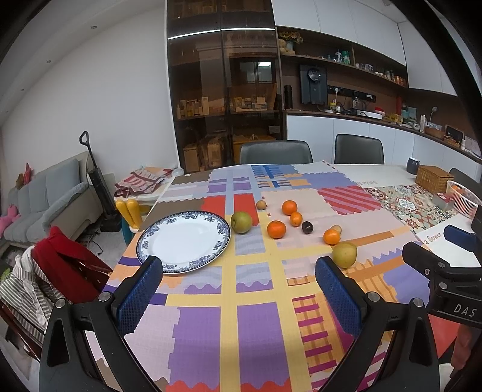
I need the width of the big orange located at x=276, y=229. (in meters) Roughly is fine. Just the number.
0.04
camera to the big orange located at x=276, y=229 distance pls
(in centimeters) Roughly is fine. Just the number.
37
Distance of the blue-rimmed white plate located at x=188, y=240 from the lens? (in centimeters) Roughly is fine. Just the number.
40
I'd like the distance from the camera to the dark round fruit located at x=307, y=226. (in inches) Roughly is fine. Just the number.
15
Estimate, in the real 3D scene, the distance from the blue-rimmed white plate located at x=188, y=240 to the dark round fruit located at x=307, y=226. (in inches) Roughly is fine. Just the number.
10
